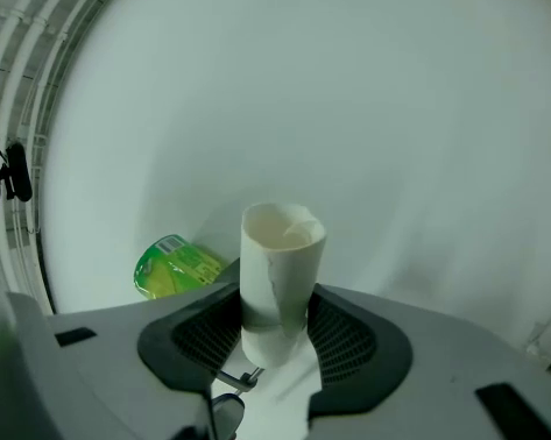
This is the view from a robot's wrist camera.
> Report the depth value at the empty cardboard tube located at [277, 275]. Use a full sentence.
In this image, the depth of the empty cardboard tube located at [277, 275] is roughly 3.1in.
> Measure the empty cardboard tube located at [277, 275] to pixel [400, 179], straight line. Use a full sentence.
The vector from the empty cardboard tube located at [277, 275] to pixel [400, 179] has a length of 7.3in.
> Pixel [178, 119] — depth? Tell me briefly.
Pixel [178, 119] is at a depth of 8.8in.
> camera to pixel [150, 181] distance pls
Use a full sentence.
Seen from the camera, pixel [150, 181] lies at a depth of 10.1in.
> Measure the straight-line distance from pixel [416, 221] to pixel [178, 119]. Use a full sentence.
The actual distance between pixel [416, 221] and pixel [178, 119] is close to 14.1in.
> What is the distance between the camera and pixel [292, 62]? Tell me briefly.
Looking through the camera, pixel [292, 62] is about 6.8in away.
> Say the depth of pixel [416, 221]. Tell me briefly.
The depth of pixel [416, 221] is 7.0in.
